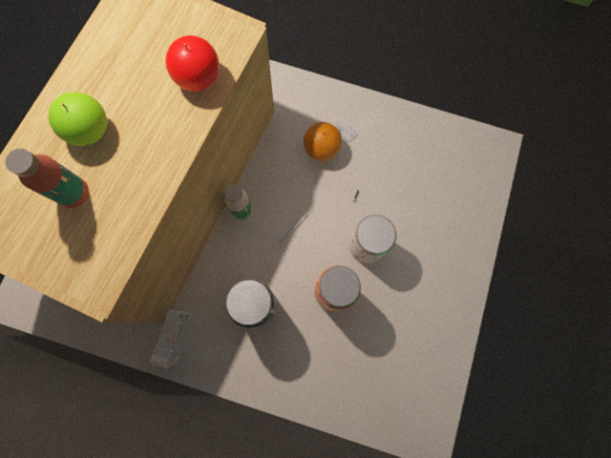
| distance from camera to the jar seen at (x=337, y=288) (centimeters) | 71.9 |
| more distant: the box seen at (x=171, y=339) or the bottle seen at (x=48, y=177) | box |
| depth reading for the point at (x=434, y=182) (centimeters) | 90.8 |
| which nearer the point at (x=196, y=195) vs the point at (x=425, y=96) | point at (x=196, y=195) |
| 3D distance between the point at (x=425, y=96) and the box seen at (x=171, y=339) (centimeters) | 155.5 |
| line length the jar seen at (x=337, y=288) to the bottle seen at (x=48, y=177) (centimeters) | 44.0 |
